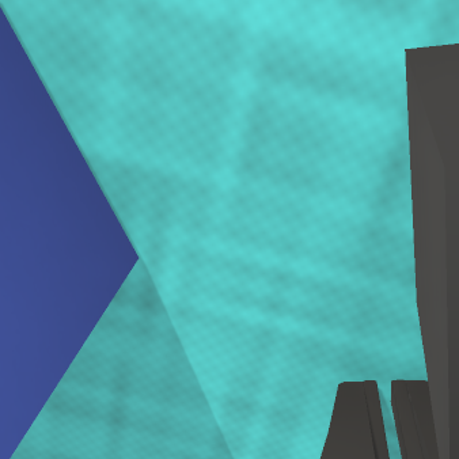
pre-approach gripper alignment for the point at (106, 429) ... 2 inches left, 1 inch down
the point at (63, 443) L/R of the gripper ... left
